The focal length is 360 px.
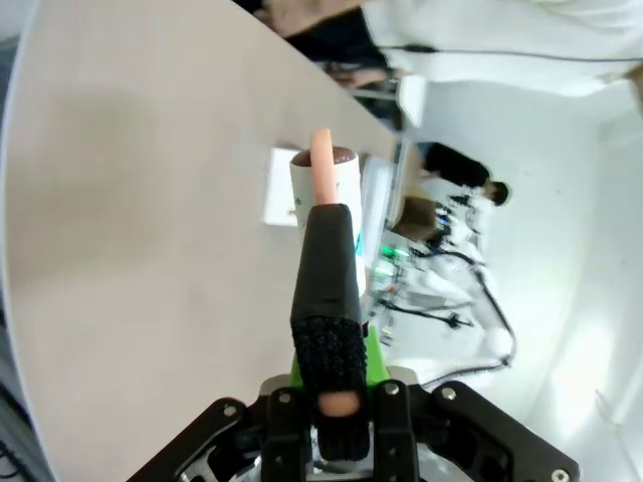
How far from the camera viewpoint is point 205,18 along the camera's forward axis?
10.76 inches

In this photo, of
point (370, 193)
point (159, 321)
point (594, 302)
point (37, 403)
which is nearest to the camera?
point (37, 403)

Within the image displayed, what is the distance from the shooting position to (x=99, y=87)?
0.662ft

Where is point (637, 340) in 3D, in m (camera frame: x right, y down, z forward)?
(2.186, 0.574, 1.852)

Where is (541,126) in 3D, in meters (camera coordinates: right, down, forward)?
(2.245, -1.413, 3.202)

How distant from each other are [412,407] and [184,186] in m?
0.296

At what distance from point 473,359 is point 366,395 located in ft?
3.745

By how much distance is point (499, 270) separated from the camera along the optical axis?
3.593 meters

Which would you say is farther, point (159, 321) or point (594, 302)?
point (594, 302)

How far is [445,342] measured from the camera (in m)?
3.524

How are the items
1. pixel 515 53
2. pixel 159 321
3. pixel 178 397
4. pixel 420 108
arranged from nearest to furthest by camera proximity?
pixel 159 321, pixel 178 397, pixel 515 53, pixel 420 108

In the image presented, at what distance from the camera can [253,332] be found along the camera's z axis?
53.2cm

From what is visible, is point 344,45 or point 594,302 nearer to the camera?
point 344,45

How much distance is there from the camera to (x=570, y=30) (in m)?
0.432

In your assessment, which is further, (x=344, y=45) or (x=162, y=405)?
(x=344, y=45)

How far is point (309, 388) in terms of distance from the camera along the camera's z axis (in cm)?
10.6

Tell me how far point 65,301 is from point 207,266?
0.180 metres

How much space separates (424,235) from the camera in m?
1.214

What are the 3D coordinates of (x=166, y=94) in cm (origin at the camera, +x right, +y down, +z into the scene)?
(-13.7, -14.0, 26.5)

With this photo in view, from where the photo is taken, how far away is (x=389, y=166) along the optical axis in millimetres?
1120

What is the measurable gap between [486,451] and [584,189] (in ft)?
13.480

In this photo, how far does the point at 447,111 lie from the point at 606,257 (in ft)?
7.279

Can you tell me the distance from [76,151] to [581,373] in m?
3.599
